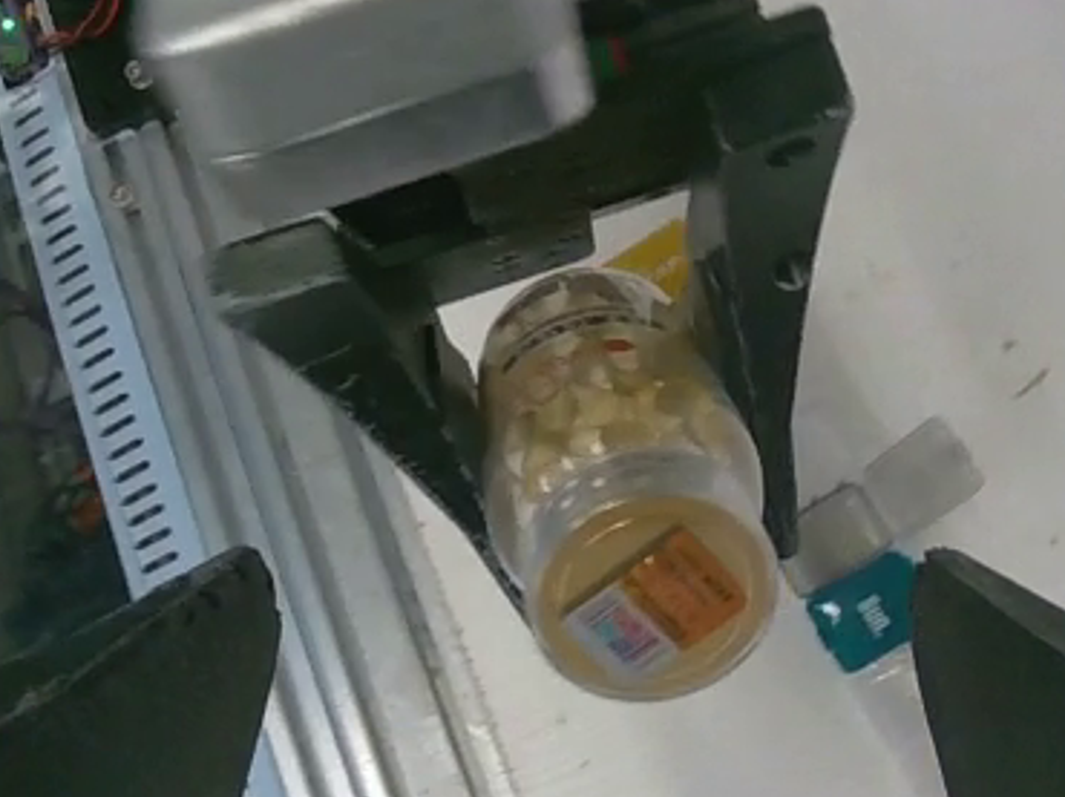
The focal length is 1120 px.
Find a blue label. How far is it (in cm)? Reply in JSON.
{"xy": [862, 614], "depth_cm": 37.4}
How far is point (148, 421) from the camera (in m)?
0.478
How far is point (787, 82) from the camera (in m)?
0.163
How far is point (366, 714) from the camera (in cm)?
43.3
